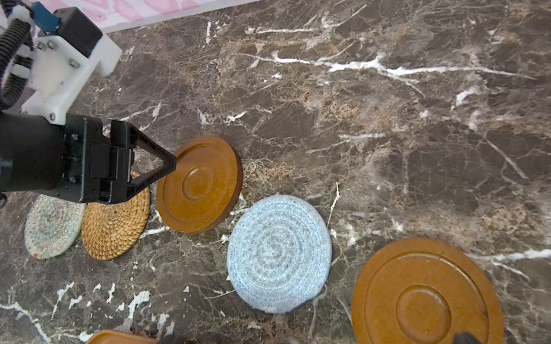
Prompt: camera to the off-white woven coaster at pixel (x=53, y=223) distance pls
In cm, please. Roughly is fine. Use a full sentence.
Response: Measured from the camera, the off-white woven coaster at pixel (x=53, y=223) is 43 cm away.

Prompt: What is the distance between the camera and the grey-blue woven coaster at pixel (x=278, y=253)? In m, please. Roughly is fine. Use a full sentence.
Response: Seen from the camera, the grey-blue woven coaster at pixel (x=278, y=253) lies at a depth of 0.28 m.

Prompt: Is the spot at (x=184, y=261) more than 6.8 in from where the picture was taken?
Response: yes

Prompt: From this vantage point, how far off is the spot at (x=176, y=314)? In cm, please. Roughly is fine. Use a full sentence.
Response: The estimated depth of the spot at (x=176, y=314) from the camera is 31 cm.

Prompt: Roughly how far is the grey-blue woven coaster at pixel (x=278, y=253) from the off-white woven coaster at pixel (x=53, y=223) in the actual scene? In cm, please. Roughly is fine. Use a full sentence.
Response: The distance from the grey-blue woven coaster at pixel (x=278, y=253) to the off-white woven coaster at pixel (x=53, y=223) is 34 cm.

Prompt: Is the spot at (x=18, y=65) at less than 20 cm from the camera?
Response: no

